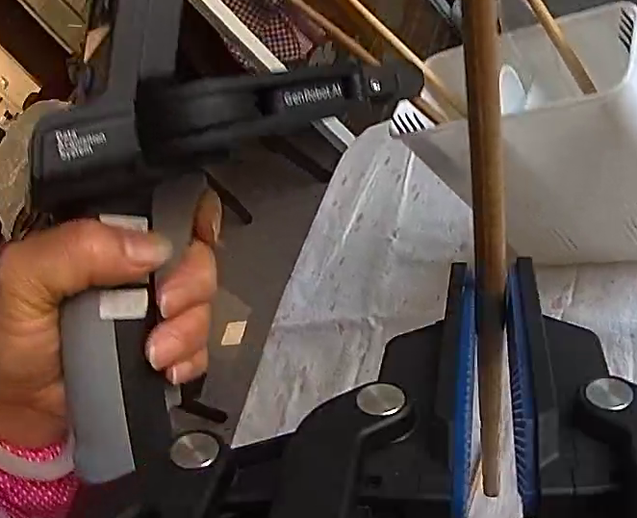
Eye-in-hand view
- distance camera the spot at pixel column 51, row 311
(in mm)
- 202 millimetres
- How much farther from the viewer is the spot at pixel column 215, row 360 than the spot at pixel column 413, row 38 in mm?
- 402 millimetres
- How far back from the lens is the wooden chopstick at column 482, row 83 in mm?
- 90 millimetres
- Which is farther from the spot the photo was taken from, the spot at pixel column 113, row 411 or the spot at pixel column 601, row 2?
- the spot at pixel column 601, row 2
- The spot at pixel column 305, row 94 — depth in mm?
- 199 millimetres
